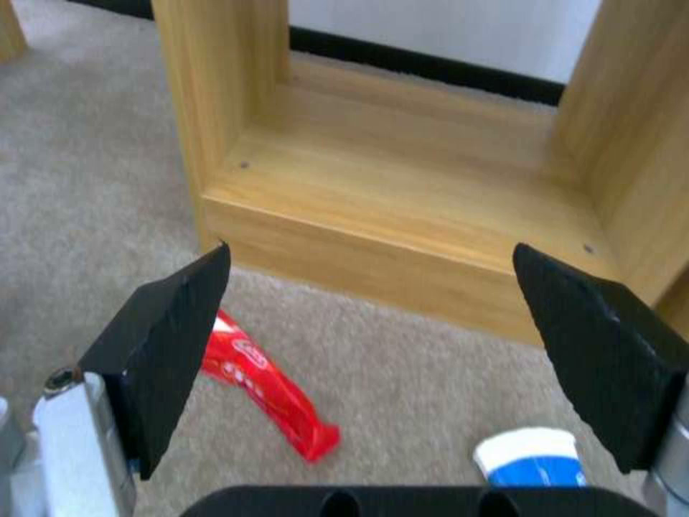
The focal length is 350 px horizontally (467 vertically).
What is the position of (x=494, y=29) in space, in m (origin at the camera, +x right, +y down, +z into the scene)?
(0.385, -0.446, 0.891)

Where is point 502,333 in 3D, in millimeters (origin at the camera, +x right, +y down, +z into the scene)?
(223, 79, 491)

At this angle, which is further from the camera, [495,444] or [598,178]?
[598,178]

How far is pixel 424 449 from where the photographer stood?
1.295 feet

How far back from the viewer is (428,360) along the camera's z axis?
463 millimetres

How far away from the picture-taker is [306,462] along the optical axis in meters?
0.372

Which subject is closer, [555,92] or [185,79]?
[185,79]

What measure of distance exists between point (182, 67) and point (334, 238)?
23.6 cm

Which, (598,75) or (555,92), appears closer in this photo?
(598,75)

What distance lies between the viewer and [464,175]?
0.557 m

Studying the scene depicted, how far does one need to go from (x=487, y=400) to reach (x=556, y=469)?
9.4 centimetres

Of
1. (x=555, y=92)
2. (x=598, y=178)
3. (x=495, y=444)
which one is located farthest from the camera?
(x=555, y=92)

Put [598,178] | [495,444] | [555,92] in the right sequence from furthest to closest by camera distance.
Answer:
[555,92]
[598,178]
[495,444]

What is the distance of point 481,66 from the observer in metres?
0.938

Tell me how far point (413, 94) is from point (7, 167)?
28.51 inches

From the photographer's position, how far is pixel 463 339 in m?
0.488

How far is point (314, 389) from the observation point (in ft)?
1.382

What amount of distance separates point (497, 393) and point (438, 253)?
0.509 ft

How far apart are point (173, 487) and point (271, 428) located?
104 mm

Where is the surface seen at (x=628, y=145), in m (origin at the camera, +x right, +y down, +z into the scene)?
(0.384, -0.116, 0.466)

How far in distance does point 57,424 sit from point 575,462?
452 millimetres

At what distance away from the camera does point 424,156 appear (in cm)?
58.1

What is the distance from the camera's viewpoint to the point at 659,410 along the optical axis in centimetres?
7.3
